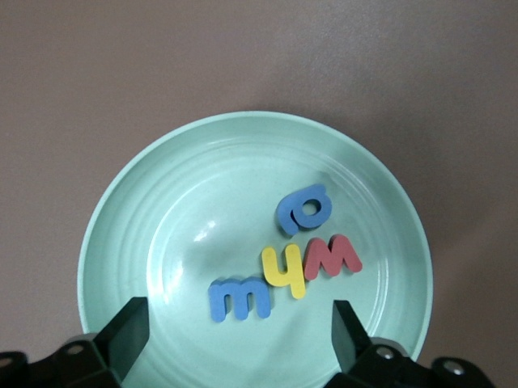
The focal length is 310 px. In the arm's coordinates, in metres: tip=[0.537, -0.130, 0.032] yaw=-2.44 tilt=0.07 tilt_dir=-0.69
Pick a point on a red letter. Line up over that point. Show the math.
Red letter: pixel (341, 252)
Where the gripper would land: (245, 297)
Error right in the image ~ 0.059 m
Error up in the image ~ 0.027 m
Image right, in the arm's axes = (cos(yaw), sin(yaw)) = (cos(-2.44), sin(-2.44)) = (-0.764, -0.645)
Image up, in the arm's axes = (-sin(yaw), cos(yaw)) = (0.645, -0.764)
Move = error right * image right + error up * image up = 0.059 * (-0.764, -0.645) + 0.027 * (0.645, -0.764) = (-0.028, -0.059) m
New position = tip + move = (0.537, -0.130) + (-0.028, -0.059) = (0.509, -0.189) m
Length of the move = sqrt((-0.028)**2 + (-0.059)**2) = 0.065 m
Lined up before the move (within 0.02 m)? 0.065 >= 0.02, so no
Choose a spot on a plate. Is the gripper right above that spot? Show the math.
Plate: pixel (184, 220)
Where the gripper would land: (245, 297)
Error right in the image ~ -0.037 m
Error up in the image ~ 0.048 m
Image right, in the arm's axes = (cos(yaw), sin(yaw)) = (cos(-2.44), sin(-2.44)) = (-0.764, -0.645)
Image up, in the arm's axes = (-sin(yaw), cos(yaw)) = (0.645, -0.764)
Move = error right * image right + error up * image up = -0.037 * (-0.764, -0.645) + 0.048 * (0.645, -0.764) = (0.059, -0.013) m
New position = tip + move = (0.537, -0.130) + (0.059, -0.013) = (0.596, -0.143) m
Length of the move = sqrt(0.059**2 + (-0.013)**2) = 0.060 m
Lined up (within 0.02 m)? 0.060 >= 0.02, so no
